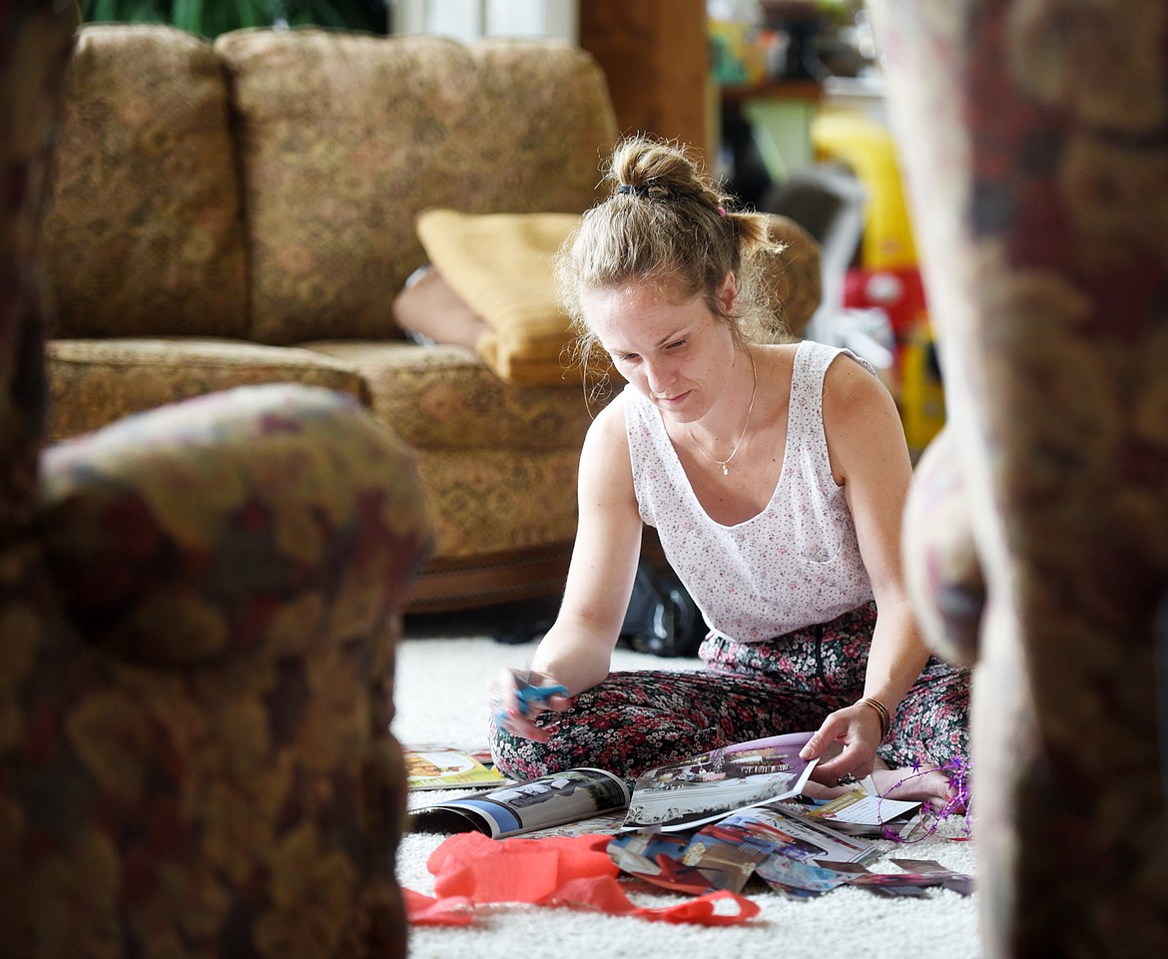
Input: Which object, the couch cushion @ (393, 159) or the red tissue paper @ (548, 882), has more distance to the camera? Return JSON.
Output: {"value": "couch cushion"}
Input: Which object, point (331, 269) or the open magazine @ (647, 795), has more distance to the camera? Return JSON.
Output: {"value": "point (331, 269)"}
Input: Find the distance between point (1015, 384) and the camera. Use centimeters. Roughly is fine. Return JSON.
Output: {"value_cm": 173}
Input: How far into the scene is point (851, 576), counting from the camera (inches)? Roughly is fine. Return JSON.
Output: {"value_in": 102}
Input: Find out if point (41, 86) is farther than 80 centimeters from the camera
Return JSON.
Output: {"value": true}
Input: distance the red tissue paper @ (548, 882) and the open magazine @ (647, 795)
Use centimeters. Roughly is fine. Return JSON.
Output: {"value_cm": 21}
